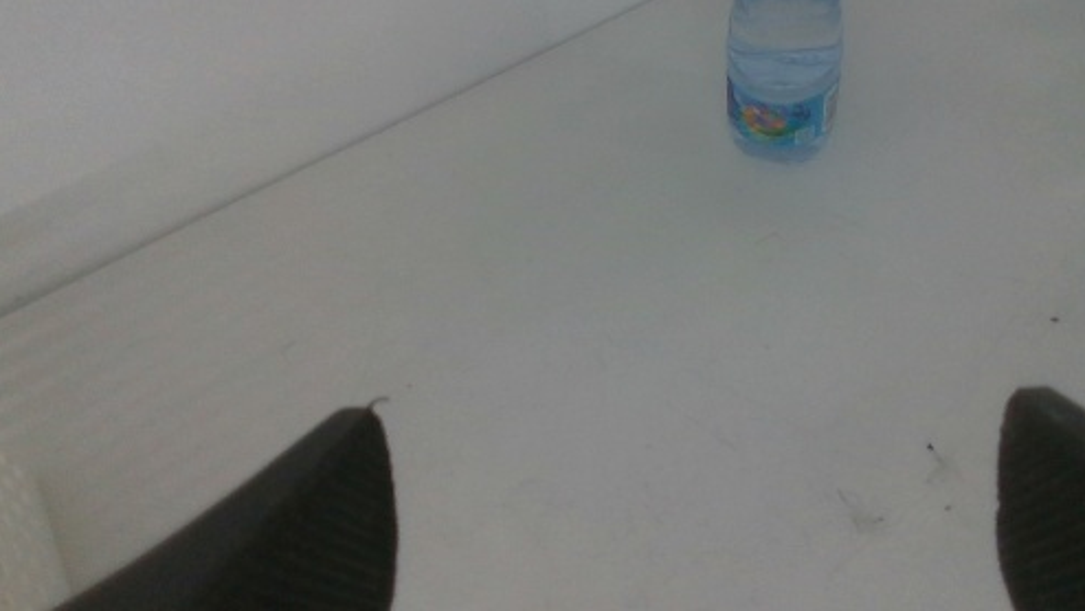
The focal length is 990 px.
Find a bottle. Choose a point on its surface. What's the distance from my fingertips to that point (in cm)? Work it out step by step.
Where the fingertips would meet: at (696, 475), depth: about 11.9 cm
Bottle: at (787, 27), depth: about 50.7 cm
Ahead = object depth - fingertip depth = 50.7 - 11.9 = 38.8 cm
Right of the fingertips: about 5.9 cm
Down from the fingertips: about -12.7 cm
Total distance = sqrt(ahead^2 + right^2 + down^2) = sqrt(38.8^2 + 5.9^2 + (-12.7)^2) = 41.2 cm
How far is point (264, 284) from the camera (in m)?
0.580
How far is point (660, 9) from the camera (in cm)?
69.4
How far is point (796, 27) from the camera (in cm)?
50.9
